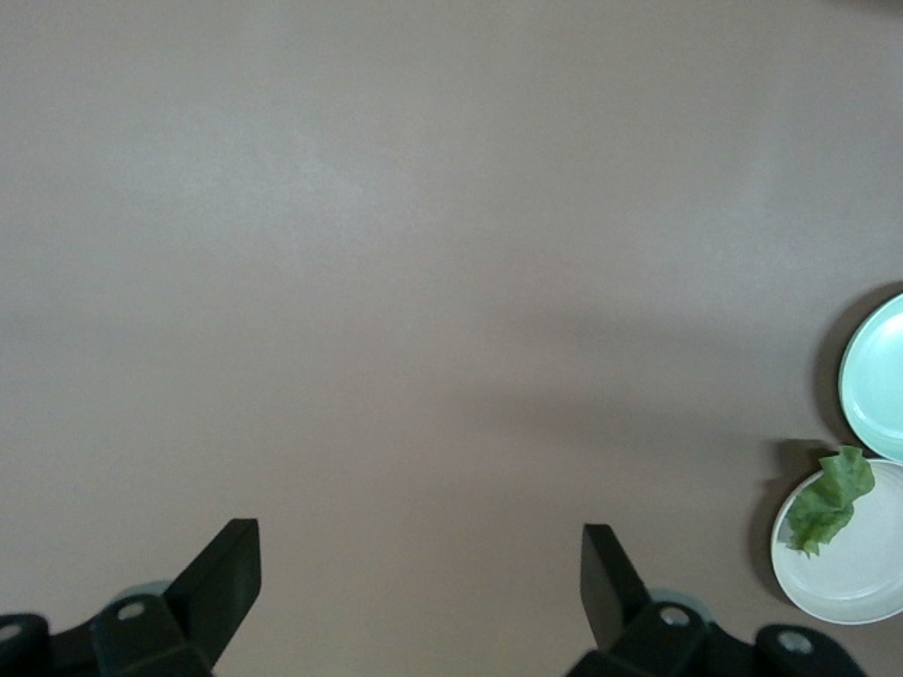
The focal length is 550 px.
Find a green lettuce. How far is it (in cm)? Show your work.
Position in the image: (820, 514)
Endpoints: (793, 550), (861, 452)
Span in the image = √((861 - 793)² + (550 - 452)²) = 119 px
Physical span ≈ 13.2 cm
Distance = focal length × physical span / span in the image = 550 × 13.2 / 119 = 61.0 cm
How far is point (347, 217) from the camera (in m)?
0.566
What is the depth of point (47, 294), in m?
0.577
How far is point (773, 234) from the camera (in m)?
0.571
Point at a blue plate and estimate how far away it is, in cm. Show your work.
Position in the image: (872, 358)
Endpoints: (871, 315), (871, 449)
Span in the image = 449 - 315 = 134 px
Physical span ≈ 14.6 cm
Distance = focal length × physical span / span in the image = 550 × 14.6 / 134 = 59.9 cm
